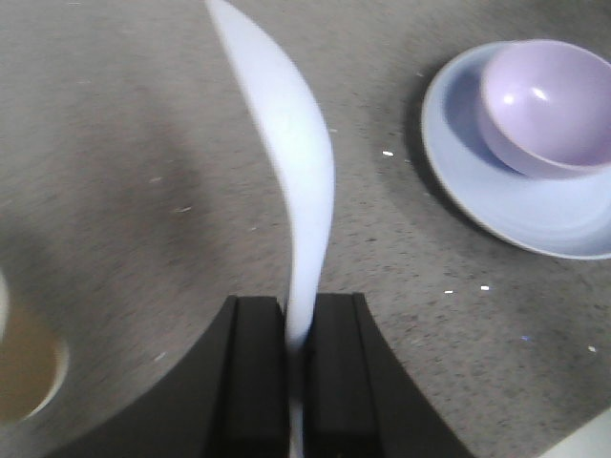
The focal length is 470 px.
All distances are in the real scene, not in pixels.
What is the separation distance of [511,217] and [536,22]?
0.852ft

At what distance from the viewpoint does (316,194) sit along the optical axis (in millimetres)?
98

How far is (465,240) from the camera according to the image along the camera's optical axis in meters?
0.396

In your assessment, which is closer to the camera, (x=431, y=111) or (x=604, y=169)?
(x=604, y=169)

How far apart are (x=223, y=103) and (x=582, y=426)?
0.387 meters

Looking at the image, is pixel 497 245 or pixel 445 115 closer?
pixel 497 245

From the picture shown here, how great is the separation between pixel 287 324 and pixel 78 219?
32.7 cm

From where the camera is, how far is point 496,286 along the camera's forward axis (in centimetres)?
38.0

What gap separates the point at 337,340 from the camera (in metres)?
0.099

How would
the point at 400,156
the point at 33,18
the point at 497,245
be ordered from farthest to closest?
the point at 33,18 → the point at 400,156 → the point at 497,245

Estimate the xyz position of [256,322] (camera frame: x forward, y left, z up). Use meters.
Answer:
(0.106, 0.009, -0.025)

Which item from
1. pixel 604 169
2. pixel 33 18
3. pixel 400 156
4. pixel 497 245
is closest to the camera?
pixel 604 169

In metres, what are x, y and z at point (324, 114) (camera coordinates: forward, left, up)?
(0.441, -0.028, 0.092)

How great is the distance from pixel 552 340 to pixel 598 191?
0.147 m

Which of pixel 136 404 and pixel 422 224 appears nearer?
pixel 136 404

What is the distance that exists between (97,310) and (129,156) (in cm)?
13.4

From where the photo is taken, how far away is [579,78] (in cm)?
43.2

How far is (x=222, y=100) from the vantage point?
0.443 meters

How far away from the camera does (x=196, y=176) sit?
0.405m

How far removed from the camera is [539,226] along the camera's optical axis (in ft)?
1.310

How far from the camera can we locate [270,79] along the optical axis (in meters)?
0.104

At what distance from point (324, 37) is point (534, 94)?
0.213 m

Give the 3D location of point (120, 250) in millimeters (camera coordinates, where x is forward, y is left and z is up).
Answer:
(372, 137, -30)
